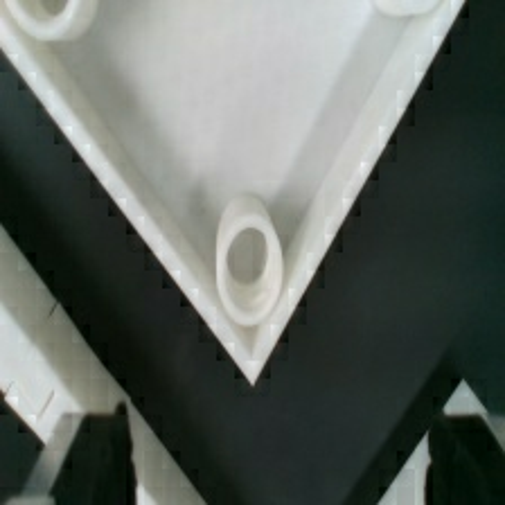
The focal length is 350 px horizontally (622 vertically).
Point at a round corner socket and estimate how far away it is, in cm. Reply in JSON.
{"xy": [249, 303], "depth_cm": 18.5}
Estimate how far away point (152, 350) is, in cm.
20.4
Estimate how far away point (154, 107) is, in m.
0.181
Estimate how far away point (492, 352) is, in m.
0.232
